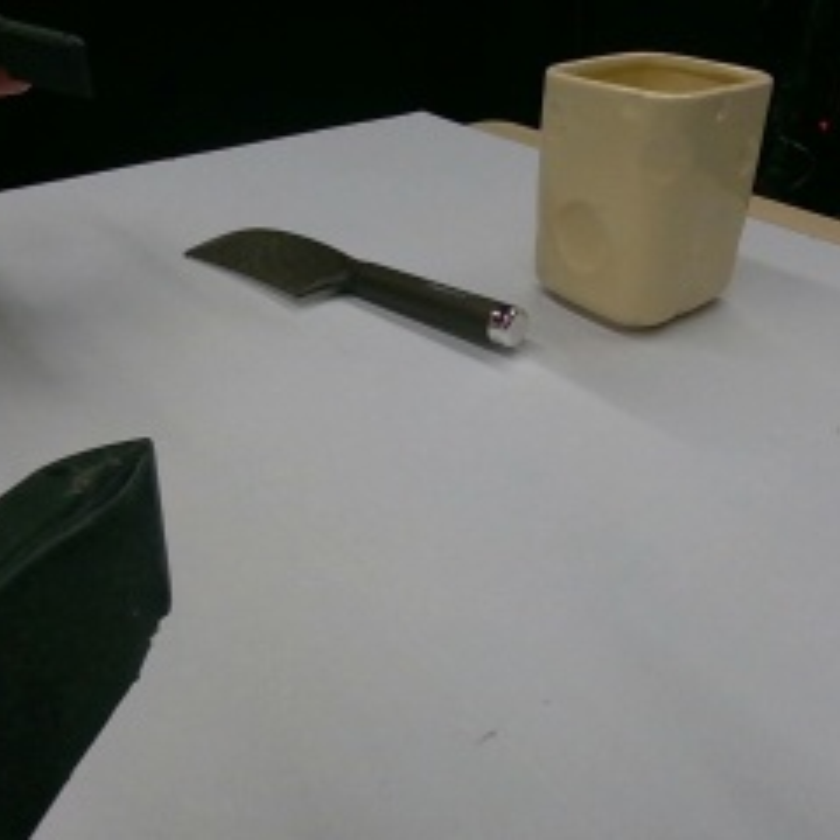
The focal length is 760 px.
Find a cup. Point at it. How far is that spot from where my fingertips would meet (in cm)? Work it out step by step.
Where the fingertips would meet: at (527, 463), depth ≈ 11.2 cm
Cup: at (652, 113), depth ≈ 30.4 cm
Ahead = object depth − fingertip depth = 30.4 − 11.2 = 19.2 cm
Right of the fingertips ≈ 6.5 cm
Down from the fingertips ≈ -12.9 cm
Distance = √(ahead² + right² + down²) = √(19.2² + 6.5² + (-12.9)²) = 24.0 cm
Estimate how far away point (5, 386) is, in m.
0.327
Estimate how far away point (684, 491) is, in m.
0.271
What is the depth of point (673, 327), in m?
0.371
